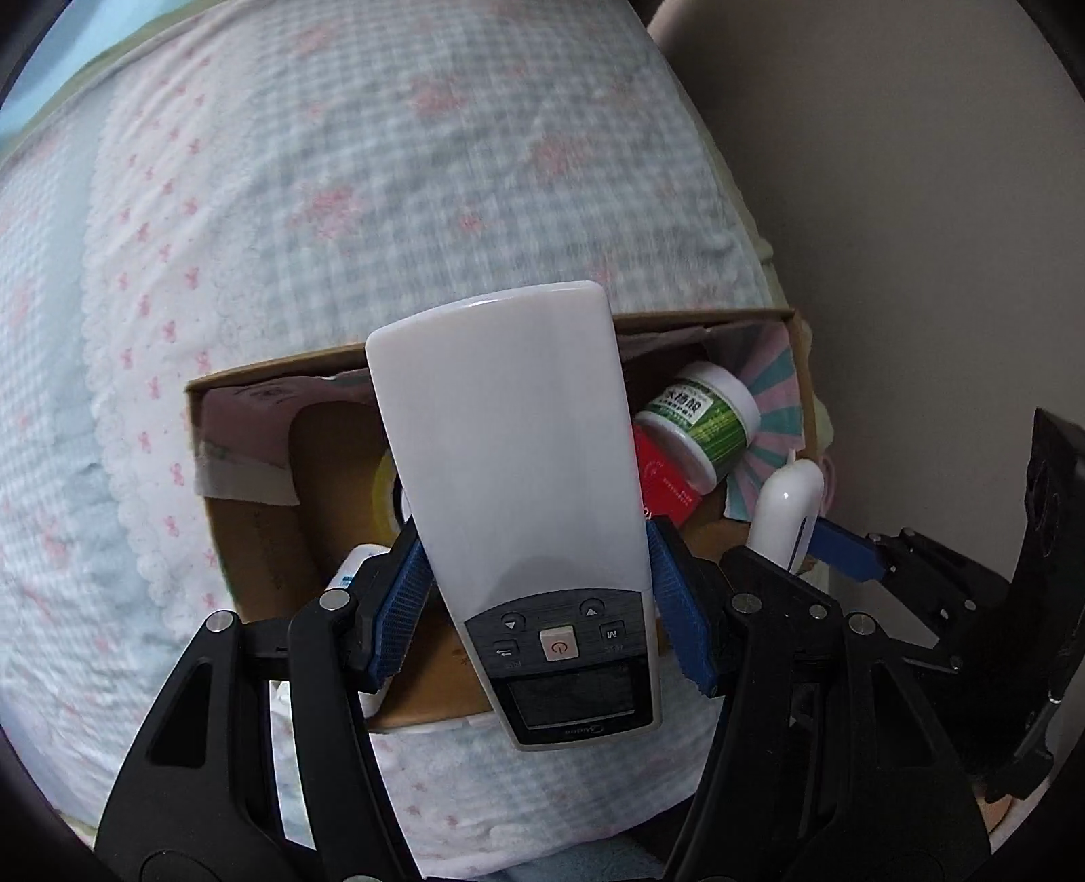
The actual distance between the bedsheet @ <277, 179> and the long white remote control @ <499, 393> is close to 26.9 centimetres.
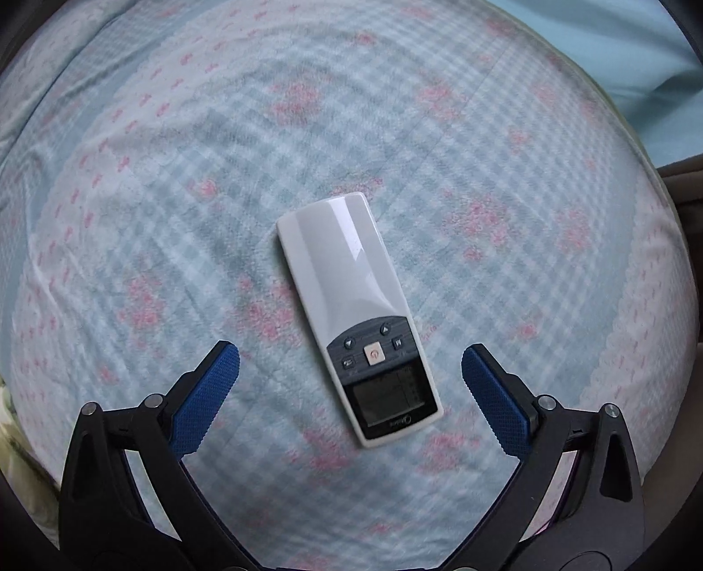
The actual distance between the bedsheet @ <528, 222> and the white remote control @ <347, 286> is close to 15.2 centimetres.
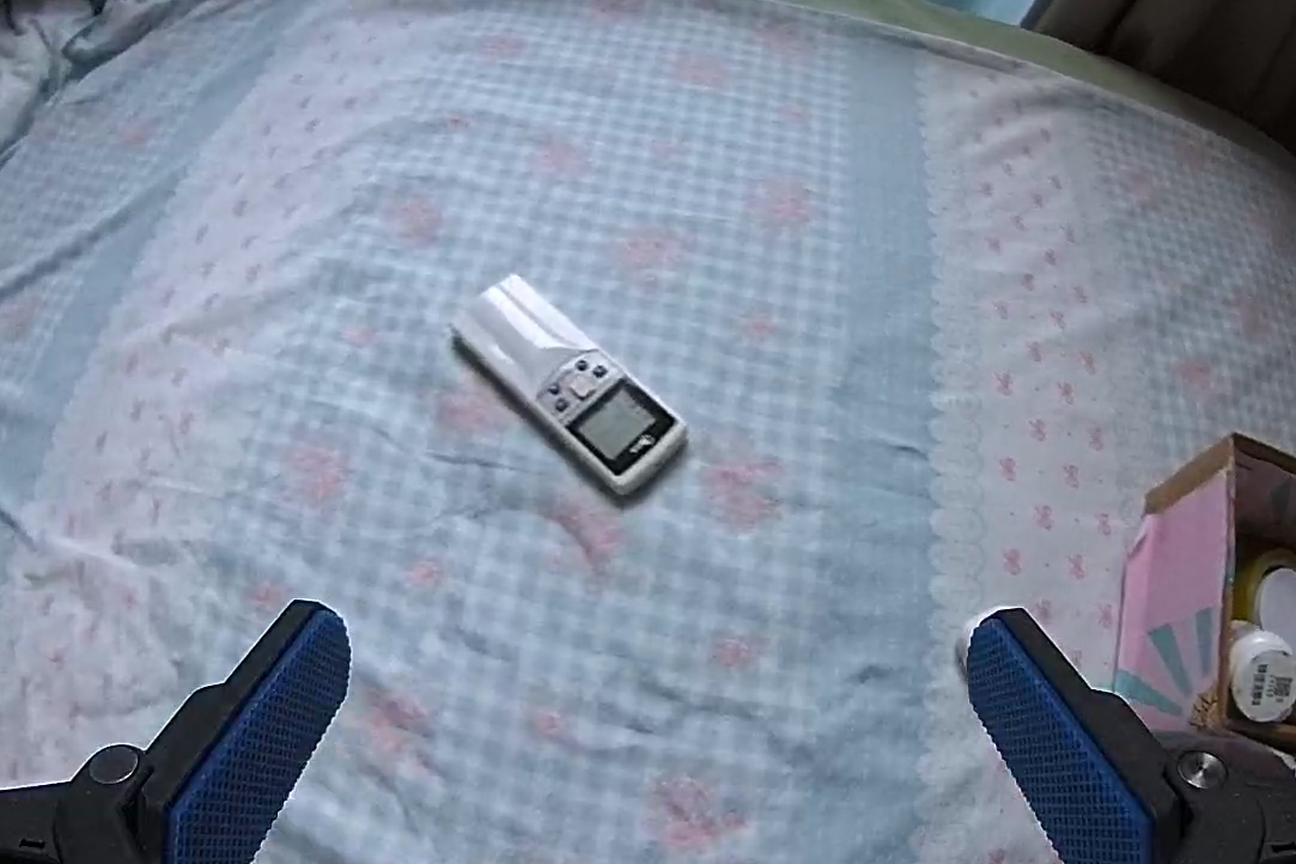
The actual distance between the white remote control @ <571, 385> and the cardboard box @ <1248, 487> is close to 43.9 centimetres.
